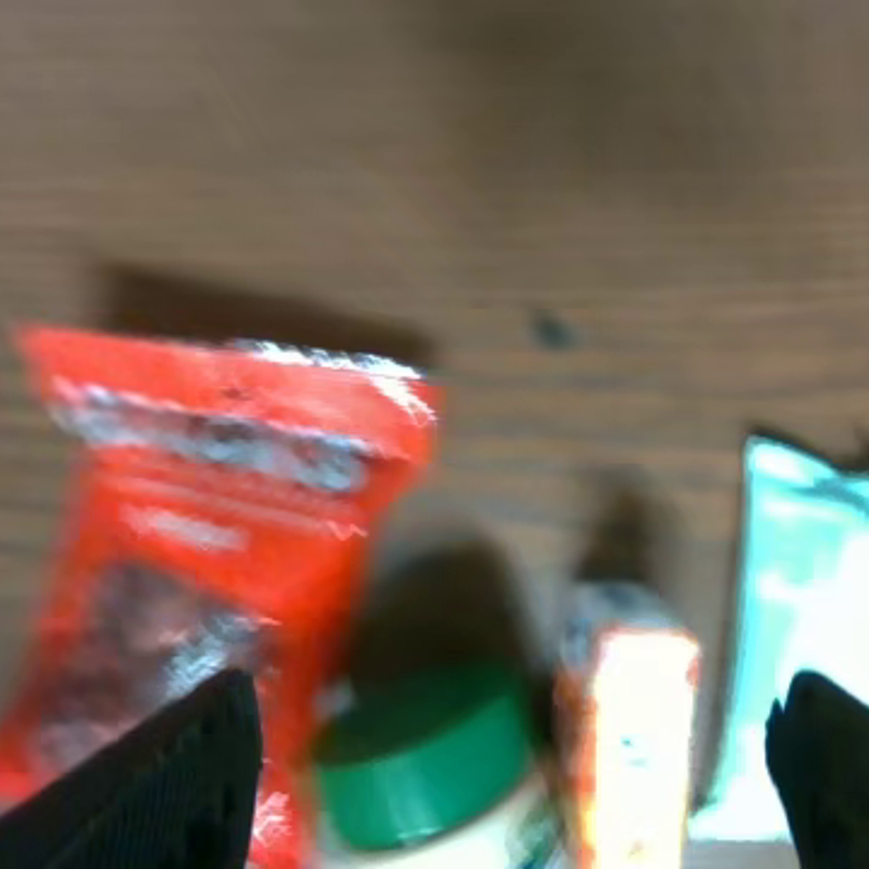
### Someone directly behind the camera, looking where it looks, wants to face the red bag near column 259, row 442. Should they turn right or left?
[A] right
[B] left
B

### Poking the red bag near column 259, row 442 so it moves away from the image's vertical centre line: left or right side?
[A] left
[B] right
B

